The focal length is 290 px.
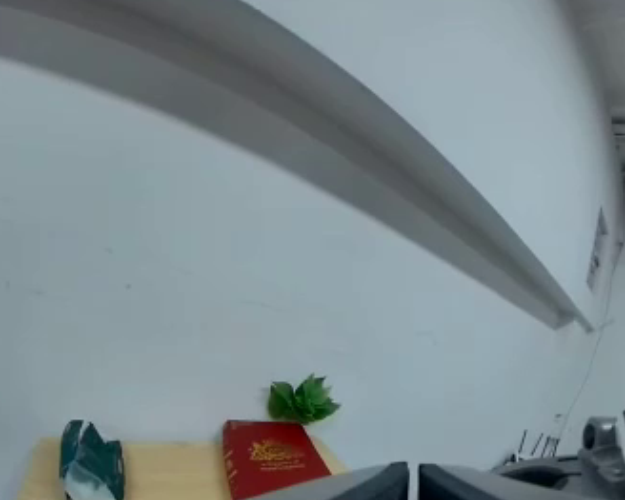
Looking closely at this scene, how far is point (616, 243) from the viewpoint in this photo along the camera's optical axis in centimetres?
165.4

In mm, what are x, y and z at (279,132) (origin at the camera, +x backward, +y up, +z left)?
(-640, 247, 77)

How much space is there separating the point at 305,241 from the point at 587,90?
6.403ft

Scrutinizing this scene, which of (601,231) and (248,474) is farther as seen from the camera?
(601,231)

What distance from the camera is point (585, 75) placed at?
1.176m

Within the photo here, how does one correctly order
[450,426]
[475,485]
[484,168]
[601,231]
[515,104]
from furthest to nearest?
[601,231], [450,426], [515,104], [484,168], [475,485]

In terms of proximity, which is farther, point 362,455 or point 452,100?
point 362,455

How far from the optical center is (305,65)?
1.753 ft

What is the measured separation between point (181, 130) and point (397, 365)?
0.794 metres

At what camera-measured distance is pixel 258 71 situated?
60.1 cm

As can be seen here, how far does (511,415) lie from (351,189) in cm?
157.9

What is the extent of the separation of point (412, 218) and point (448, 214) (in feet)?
0.540

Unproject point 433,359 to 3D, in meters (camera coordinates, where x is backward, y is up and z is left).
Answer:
(-0.871, -0.371, -0.402)

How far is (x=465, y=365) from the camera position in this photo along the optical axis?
960mm

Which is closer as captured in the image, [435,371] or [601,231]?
[435,371]

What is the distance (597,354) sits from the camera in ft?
4.811

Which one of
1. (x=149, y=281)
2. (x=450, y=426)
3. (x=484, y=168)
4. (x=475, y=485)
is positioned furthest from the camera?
(x=450, y=426)

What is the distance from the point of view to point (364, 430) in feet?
2.460

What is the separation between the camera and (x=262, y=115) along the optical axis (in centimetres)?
62.3

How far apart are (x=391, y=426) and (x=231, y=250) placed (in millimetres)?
717

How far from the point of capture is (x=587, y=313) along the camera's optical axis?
136.5 centimetres

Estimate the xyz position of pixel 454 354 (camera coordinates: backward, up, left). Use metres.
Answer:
(-0.922, -0.377, -0.513)

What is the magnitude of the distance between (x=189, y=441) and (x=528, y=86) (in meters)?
1.457
